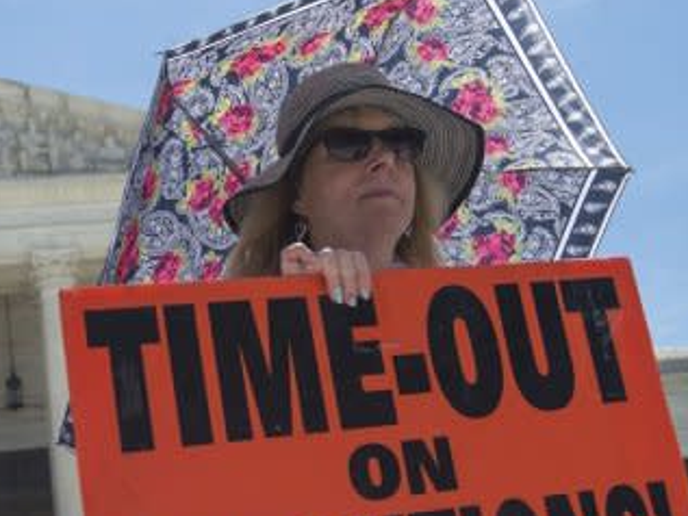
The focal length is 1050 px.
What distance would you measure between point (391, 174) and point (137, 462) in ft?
4.73

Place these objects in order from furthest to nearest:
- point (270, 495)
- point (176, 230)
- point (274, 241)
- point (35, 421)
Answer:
point (35, 421)
point (176, 230)
point (274, 241)
point (270, 495)

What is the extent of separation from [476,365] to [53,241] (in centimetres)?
2684

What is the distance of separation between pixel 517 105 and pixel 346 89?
1.89m

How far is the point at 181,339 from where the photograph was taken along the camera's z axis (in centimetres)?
207

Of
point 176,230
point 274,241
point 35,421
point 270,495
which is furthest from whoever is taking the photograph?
point 35,421

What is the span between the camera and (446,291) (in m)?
2.28

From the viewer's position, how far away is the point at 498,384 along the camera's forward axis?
224cm

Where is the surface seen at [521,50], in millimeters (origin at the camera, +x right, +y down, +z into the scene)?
(793, -936, 4829)

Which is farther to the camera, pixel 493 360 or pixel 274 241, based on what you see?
pixel 274 241

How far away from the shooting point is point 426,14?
16.1ft

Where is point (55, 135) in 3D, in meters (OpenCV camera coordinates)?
(-8.34, -3.55, 29.62)

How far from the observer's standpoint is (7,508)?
99.6 feet

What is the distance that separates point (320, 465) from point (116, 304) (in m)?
0.51

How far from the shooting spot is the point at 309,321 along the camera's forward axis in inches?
85.2

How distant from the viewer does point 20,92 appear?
29.4 metres

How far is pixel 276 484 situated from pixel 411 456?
0.29m

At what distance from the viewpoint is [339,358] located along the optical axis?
2158 mm

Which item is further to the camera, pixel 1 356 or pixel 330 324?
pixel 1 356

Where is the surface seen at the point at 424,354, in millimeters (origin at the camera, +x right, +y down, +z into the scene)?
(164, 202, 2218)

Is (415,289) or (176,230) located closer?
(415,289)

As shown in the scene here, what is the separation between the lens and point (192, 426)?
199 centimetres

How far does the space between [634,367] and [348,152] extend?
3.75 ft
